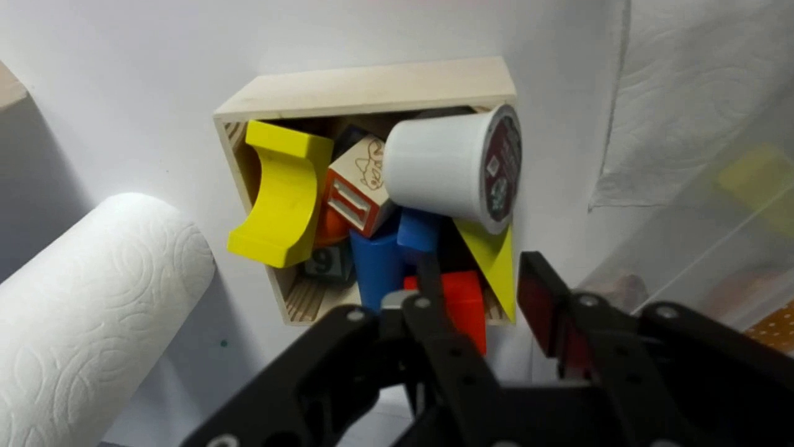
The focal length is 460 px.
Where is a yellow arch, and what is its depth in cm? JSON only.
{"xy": [281, 192], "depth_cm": 21.0}
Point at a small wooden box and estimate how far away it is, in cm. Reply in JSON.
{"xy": [373, 90], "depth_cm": 20.1}
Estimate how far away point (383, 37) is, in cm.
22.9
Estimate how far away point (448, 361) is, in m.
0.094
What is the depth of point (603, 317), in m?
0.119
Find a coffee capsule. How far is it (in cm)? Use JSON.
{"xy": [440, 164], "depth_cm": 16.4}
